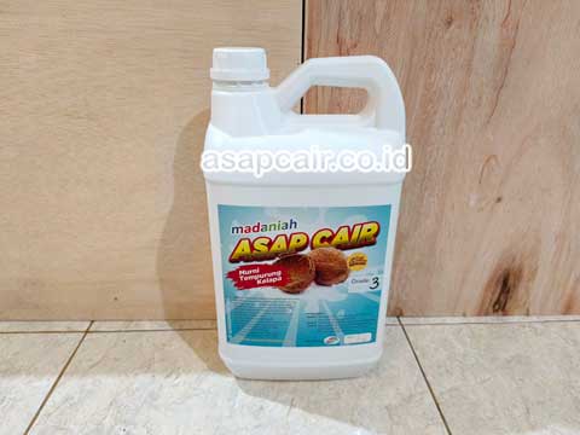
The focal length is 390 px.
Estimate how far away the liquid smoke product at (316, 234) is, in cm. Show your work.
Opposite edges: (311, 59), (291, 380)
Real span ≈ 32.3 cm
Span in the image = √((311 - 291)² + (380 - 59)²) = 322 px
Depth = focal length · real span / span in the image = 390 · 32.3 / 322 = 39.1 cm
